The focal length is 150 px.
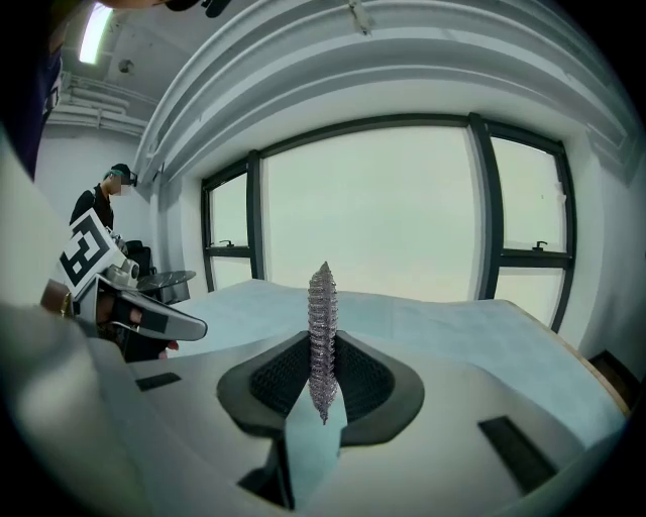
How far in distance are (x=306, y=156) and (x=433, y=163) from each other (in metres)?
0.886

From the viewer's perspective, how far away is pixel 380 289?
3.128 ft

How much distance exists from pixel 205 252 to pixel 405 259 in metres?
2.101

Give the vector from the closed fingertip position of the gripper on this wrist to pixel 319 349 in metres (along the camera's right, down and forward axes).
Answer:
(0.006, 0.005, -0.018)

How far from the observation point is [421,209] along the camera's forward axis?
79.1 cm

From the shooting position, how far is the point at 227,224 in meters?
1.495

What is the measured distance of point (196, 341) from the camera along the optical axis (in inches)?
12.17

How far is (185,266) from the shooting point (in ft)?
4.660

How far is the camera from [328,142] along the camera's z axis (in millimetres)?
960

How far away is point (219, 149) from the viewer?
1005 millimetres

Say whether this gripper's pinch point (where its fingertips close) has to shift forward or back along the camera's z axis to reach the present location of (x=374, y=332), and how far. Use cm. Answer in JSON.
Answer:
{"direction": "forward", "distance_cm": 27.2}

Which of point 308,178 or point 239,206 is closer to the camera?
point 308,178

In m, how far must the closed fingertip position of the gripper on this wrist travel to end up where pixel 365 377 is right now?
0.052

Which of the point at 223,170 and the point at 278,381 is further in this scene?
the point at 223,170

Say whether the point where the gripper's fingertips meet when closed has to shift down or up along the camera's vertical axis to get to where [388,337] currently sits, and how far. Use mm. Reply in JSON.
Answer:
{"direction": "down", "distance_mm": 154}

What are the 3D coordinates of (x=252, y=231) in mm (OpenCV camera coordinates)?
(-577, -220, 1221)

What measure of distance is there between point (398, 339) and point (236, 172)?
175.3cm

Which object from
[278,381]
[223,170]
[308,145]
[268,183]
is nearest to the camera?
[278,381]

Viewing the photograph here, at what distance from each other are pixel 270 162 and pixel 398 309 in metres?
1.435

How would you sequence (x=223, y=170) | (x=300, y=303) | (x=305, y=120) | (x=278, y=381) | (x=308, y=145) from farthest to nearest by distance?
(x=223, y=170), (x=308, y=145), (x=305, y=120), (x=300, y=303), (x=278, y=381)

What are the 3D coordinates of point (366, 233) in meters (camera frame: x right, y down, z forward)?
(0.292, -0.153, 0.946)

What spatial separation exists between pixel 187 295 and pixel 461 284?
2.667 m

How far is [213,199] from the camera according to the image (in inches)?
61.60

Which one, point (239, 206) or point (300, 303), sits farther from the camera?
point (239, 206)

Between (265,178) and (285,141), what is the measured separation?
35.1 centimetres

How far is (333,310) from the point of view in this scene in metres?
0.092

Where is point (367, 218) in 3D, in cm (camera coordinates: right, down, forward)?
(29.7, -24.9, 93.1)
